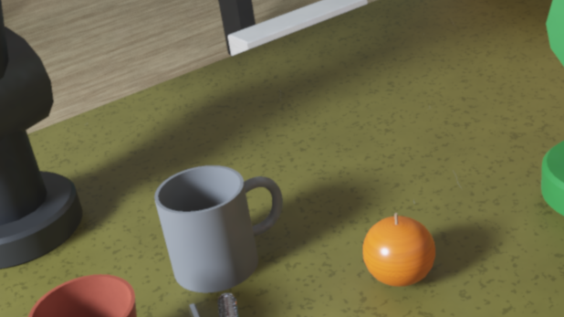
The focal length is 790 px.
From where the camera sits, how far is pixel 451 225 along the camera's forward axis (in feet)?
2.412

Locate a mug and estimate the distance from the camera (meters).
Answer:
(215,232), 0.668 meters

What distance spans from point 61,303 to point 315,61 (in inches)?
24.19

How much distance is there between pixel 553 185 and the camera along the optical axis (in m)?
0.718

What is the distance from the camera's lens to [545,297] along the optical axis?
632 millimetres

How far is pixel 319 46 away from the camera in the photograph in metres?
1.174

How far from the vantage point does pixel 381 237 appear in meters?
0.645

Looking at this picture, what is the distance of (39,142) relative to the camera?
1017 mm

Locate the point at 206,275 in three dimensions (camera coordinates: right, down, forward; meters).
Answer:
(-0.066, 0.102, 0.687)

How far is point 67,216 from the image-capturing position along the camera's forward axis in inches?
31.42

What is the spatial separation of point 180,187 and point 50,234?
156 millimetres

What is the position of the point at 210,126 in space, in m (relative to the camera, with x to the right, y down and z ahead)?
(-0.090, -0.040, 0.989)

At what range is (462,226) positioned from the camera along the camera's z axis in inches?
28.80
